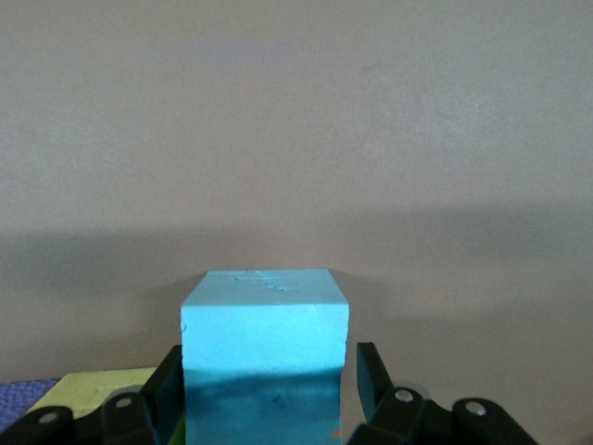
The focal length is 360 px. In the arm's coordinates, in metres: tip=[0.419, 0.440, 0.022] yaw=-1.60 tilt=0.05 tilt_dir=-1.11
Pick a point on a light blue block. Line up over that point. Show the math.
Light blue block: pixel (264, 333)
Going straight down, the gripper lands at: (274, 354)
Error right in the image ≈ -0.003 m
Error up in the image ≈ 0.024 m
Image right, in the arm's axes = (cos(yaw), sin(yaw)) = (cos(-1.60), sin(-1.60)) = (-0.029, -1.000)
Image up, in the arm's axes = (-sin(yaw), cos(yaw)) = (1.000, -0.029)
Move = error right · image right + error up · image up = -0.003 · (-0.029, -1.000) + 0.024 · (1.000, -0.029) = (0.024, 0.002) m
Target = tip + move = (0.419, 0.440) + (0.024, 0.002) = (0.443, 0.442) m
Length of the move = √(0.024² + 0.002²) = 0.024 m
Lined up before the move (within 0.02 m)? 0.024 ≥ 0.02, so no
